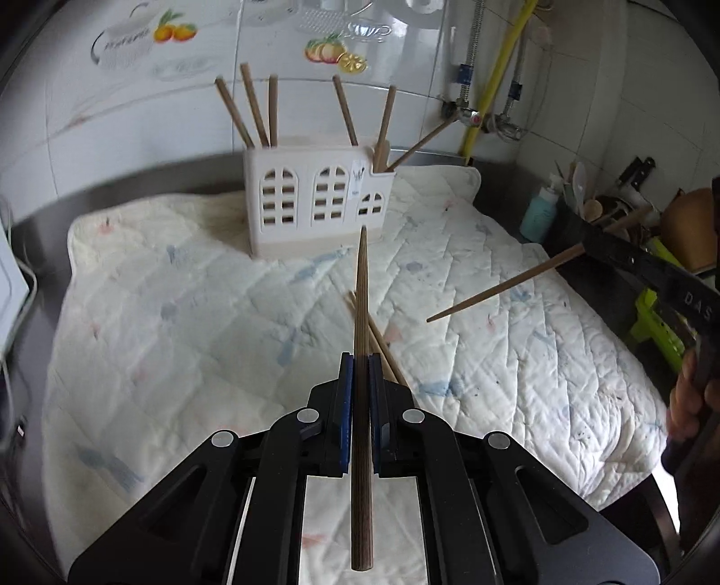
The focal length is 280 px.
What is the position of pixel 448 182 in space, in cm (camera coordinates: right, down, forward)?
(17.3, -22.0, 51.1)

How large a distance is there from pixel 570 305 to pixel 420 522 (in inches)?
15.41

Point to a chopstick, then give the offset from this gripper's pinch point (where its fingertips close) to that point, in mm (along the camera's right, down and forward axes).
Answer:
[362, 315], offset (0, -22, 15)

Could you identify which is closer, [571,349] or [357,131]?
[571,349]

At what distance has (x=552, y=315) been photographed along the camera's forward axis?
32.8 cm

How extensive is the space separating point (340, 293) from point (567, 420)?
29.0cm

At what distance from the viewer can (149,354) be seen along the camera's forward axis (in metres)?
0.203

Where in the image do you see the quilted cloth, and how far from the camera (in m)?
(179, 315), 0.245 m

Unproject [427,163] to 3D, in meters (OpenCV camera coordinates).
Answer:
(0.123, -0.243, 0.479)

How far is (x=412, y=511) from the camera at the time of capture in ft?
0.486

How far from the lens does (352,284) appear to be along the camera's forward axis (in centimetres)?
32.2

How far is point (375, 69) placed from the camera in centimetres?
33.7

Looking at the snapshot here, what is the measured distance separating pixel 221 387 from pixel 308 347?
0.088 m

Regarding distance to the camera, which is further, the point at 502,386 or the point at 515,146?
the point at 515,146

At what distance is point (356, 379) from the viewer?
0.111 meters

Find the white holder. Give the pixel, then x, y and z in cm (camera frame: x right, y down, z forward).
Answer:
(315, 203), at (-5.6, -10.4, 31.4)

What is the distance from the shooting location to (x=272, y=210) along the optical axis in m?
0.298

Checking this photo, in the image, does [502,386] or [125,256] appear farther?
[125,256]

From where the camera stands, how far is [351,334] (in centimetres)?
26.7

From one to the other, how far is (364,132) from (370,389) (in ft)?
1.434
